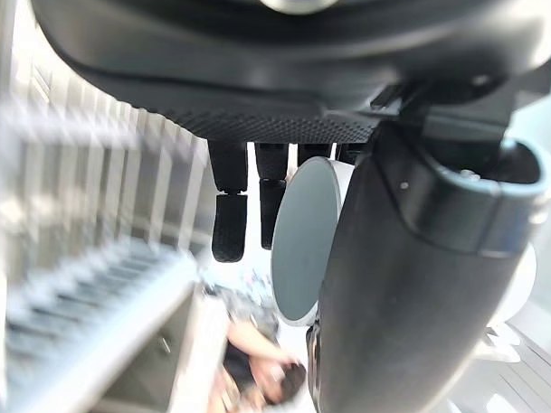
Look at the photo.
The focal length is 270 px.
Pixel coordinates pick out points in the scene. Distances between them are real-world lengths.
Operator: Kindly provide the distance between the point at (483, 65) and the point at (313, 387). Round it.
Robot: about 3 in
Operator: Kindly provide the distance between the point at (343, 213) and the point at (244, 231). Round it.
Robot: about 4 in
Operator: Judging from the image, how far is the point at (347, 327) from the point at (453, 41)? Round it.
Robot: about 2 in
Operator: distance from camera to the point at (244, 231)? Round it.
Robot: about 6 in
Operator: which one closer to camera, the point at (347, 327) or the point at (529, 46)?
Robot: the point at (529, 46)
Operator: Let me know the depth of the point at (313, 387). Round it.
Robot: about 3 in
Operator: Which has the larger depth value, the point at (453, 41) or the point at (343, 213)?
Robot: the point at (343, 213)
